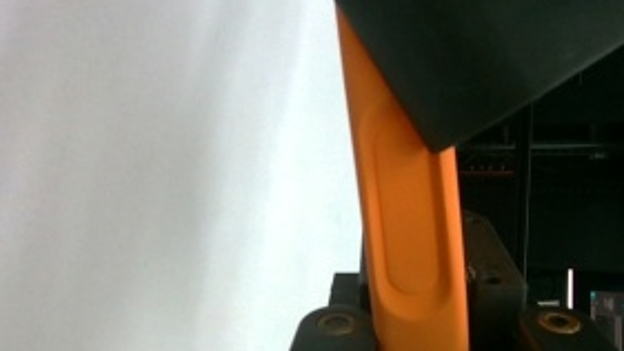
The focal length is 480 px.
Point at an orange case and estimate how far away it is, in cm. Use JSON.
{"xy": [409, 198], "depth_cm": 6.5}
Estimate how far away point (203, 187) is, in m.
0.21
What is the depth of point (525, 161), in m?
1.17
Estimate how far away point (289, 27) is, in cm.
27.5
